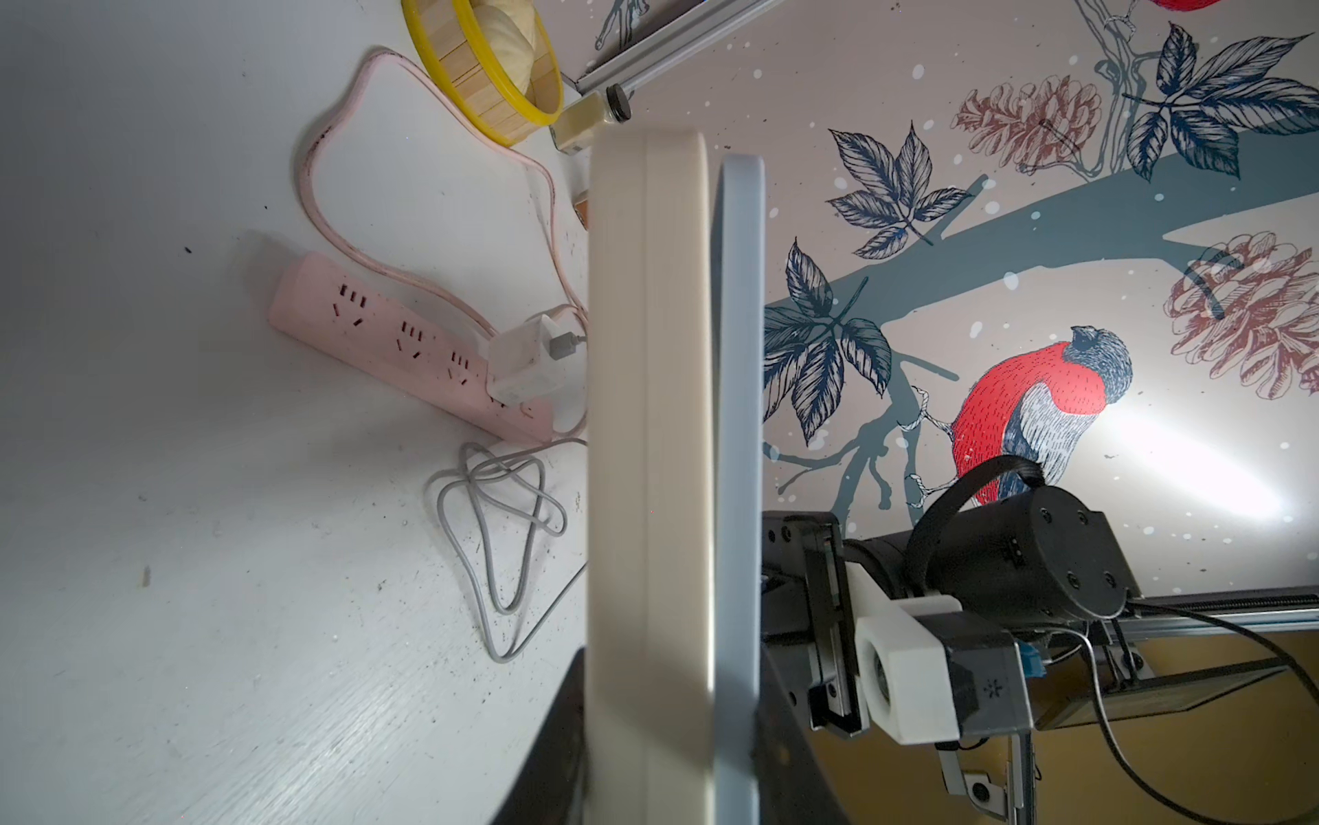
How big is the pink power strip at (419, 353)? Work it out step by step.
True span ≈ 22.6 cm
Endpoints: (281, 282), (552, 422)
Apparent span = sqrt((552 - 281)^2 + (422 - 282)^2) = 305 px
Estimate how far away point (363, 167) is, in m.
0.35
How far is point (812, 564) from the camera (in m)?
0.24
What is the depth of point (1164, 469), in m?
0.67
